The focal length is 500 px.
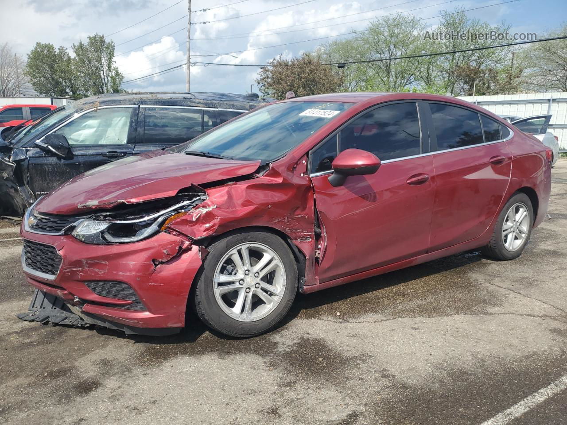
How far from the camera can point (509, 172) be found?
15.3 ft

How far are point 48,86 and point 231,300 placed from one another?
52.8 m

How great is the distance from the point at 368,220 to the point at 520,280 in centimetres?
192

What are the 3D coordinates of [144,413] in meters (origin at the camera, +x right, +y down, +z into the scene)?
(-0.70, 1.01, 2.49)

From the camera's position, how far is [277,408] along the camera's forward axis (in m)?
2.54

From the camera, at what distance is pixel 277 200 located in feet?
10.7

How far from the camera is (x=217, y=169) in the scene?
10.6 feet

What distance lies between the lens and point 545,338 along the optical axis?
3.39 meters

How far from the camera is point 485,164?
4.42 m

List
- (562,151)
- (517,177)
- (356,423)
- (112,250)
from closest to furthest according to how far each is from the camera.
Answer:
(356,423) → (112,250) → (517,177) → (562,151)

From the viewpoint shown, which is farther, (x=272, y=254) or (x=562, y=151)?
(x=562, y=151)

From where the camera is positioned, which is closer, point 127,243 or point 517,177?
point 127,243

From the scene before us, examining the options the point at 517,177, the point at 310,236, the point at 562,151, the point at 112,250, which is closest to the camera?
the point at 112,250

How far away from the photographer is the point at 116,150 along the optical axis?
654cm

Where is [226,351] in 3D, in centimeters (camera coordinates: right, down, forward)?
(-37, 89, 317)

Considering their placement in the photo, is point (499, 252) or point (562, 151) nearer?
point (499, 252)

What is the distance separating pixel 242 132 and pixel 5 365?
2426mm

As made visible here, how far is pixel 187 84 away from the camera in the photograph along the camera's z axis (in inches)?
1549

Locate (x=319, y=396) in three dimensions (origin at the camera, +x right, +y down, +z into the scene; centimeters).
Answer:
(19, 98, 265)

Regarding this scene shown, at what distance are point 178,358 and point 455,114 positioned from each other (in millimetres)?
3140

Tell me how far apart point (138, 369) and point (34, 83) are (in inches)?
2114

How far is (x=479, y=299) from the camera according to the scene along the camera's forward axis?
4.09m

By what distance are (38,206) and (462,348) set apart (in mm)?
2982
